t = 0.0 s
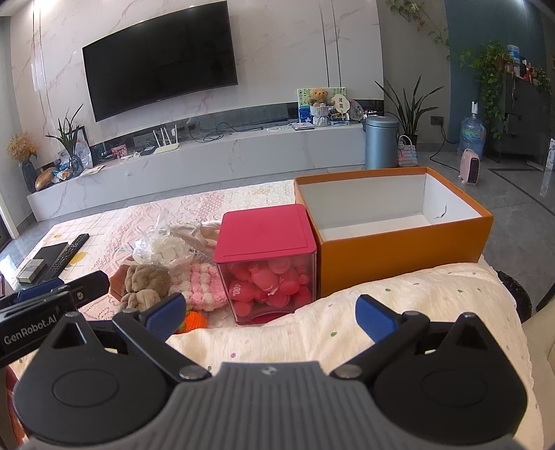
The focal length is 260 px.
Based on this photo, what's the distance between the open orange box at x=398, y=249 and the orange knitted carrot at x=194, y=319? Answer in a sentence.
My estimate is 27.5 centimeters.

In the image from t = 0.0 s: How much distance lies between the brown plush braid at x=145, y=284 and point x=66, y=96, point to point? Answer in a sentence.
My estimate is 235.1 centimeters.

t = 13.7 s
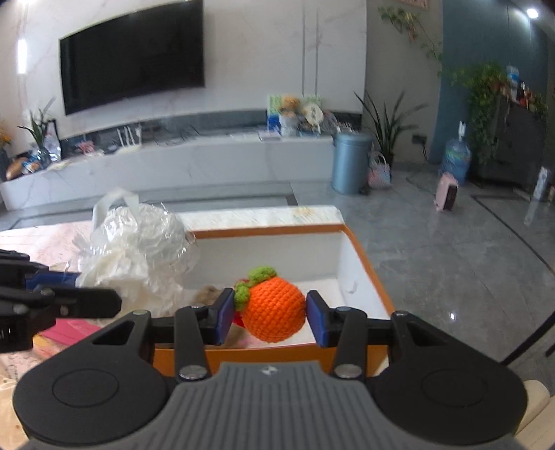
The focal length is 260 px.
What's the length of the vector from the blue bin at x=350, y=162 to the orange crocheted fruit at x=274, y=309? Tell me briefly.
Approximately 157.3 centimeters.

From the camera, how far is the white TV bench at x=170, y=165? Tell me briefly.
Maybe 166.0 centimeters.

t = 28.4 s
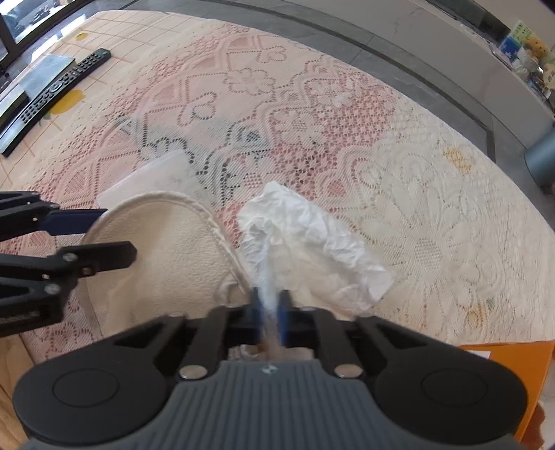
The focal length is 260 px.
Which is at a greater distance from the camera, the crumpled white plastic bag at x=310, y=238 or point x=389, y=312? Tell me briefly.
Probably point x=389, y=312.

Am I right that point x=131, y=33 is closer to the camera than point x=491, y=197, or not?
no

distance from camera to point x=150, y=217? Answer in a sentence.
I'd estimate 15.6 centimeters.

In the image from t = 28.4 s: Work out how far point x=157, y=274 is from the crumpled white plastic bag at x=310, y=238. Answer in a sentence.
My estimate is 9.6 centimeters.

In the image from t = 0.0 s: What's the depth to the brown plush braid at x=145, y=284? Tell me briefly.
Depth: 30.6 centimeters.

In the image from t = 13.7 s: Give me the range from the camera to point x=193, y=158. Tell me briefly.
Maybe 165.9 centimeters.

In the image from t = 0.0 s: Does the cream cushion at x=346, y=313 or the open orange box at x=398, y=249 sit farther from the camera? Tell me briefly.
The open orange box, by depth.

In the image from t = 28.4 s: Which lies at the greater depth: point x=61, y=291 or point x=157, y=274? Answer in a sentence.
It would be point x=157, y=274.

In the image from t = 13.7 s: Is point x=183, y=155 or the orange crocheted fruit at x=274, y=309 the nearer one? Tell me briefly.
the orange crocheted fruit at x=274, y=309

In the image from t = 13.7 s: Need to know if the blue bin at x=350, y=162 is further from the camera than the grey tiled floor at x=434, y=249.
yes

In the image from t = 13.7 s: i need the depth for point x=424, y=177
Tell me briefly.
Approximately 197.4 centimeters.

